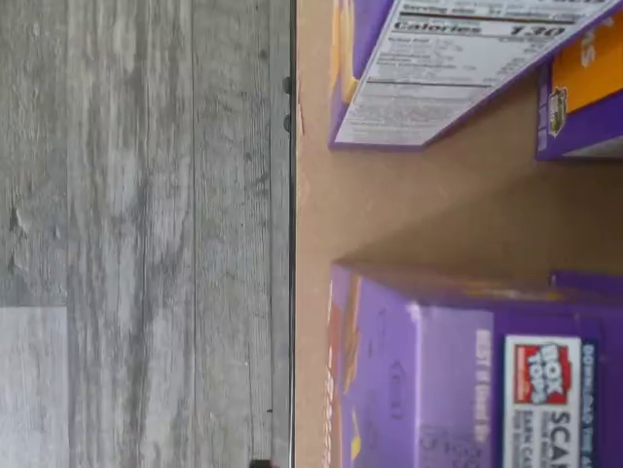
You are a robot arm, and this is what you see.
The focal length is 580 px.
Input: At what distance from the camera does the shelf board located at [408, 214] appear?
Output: 300 mm
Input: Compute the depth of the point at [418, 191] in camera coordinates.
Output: 300 mm
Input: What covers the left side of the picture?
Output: grey wood-look planks
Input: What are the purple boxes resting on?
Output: a brown surface
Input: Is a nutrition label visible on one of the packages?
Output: yes
